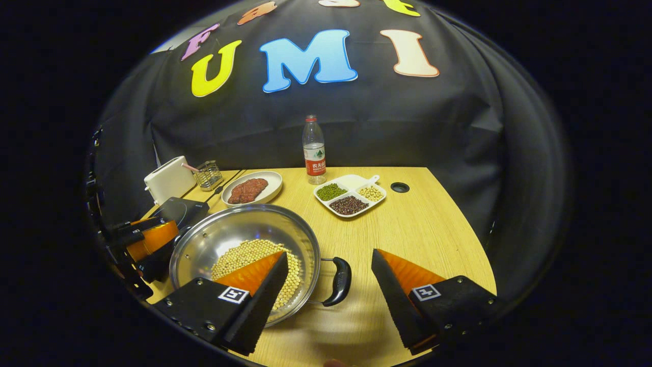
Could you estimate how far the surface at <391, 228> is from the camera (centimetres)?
30.3
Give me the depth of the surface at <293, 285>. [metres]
0.194
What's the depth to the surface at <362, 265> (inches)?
9.4
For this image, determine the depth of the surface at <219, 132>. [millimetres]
586
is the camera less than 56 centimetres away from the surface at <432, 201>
yes
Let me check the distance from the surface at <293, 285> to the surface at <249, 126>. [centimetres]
62.8
